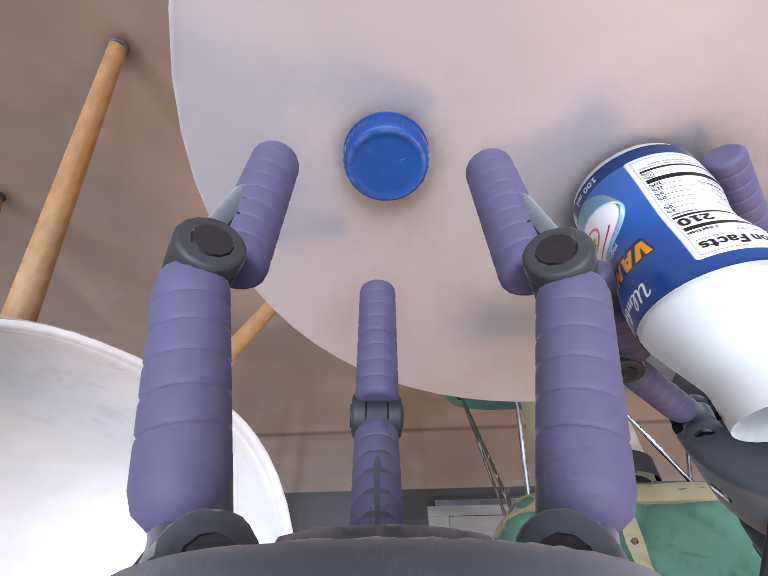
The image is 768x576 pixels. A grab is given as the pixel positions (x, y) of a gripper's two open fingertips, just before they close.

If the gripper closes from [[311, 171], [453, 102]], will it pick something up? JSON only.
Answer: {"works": true}

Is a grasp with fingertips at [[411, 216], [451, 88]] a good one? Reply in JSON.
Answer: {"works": false, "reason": "slips"}

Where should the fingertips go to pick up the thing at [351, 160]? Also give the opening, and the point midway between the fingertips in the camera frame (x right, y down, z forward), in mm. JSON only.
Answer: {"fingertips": [[316, 155], [456, 152]], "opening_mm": 55, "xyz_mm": [1, -52, 159]}

